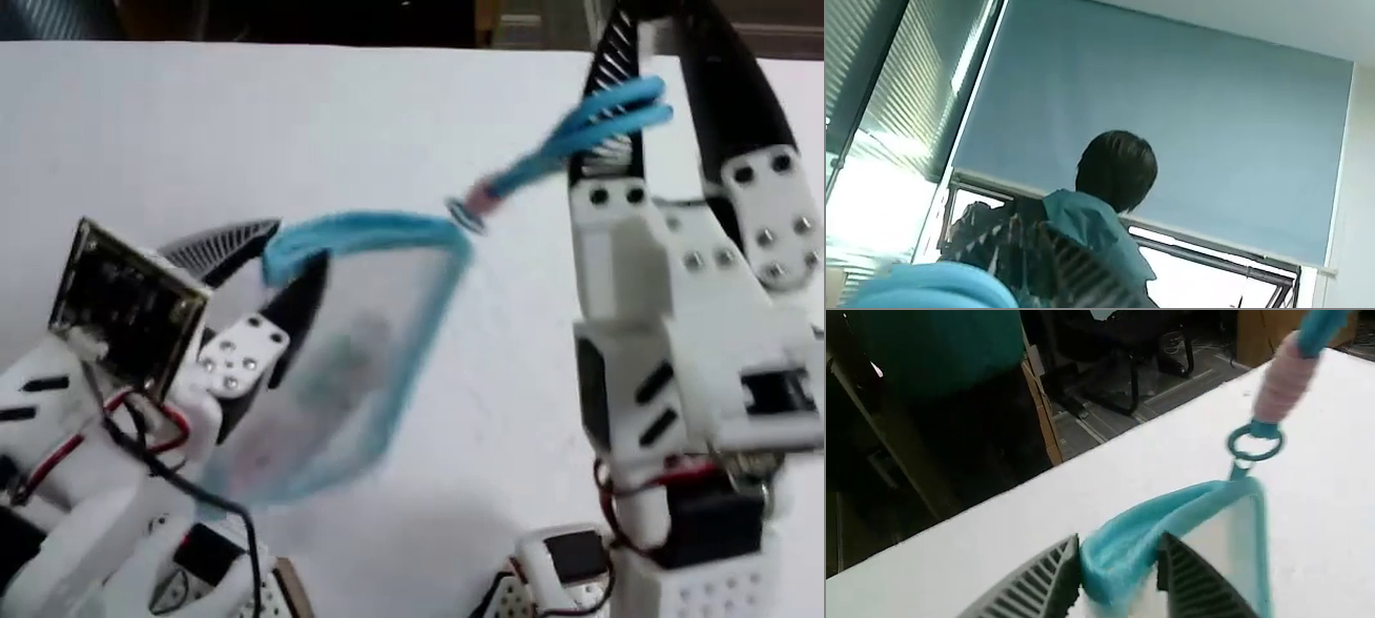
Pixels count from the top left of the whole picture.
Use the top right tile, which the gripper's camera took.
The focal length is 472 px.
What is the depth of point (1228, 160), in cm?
210.8
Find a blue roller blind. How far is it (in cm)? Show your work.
Position in the image: (1158, 119)
Endpoints: (982, 82), (1339, 165)
Apparent span = sqrt((1339 - 982)**2 + (165 - 82)**2) = 367 px
True span ~ 165.2 cm
Depth = focal length * true span / apparent span = 472 * 165.2 / 367 = 212.5 cm
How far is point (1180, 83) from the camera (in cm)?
215.7
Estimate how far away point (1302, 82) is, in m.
2.128
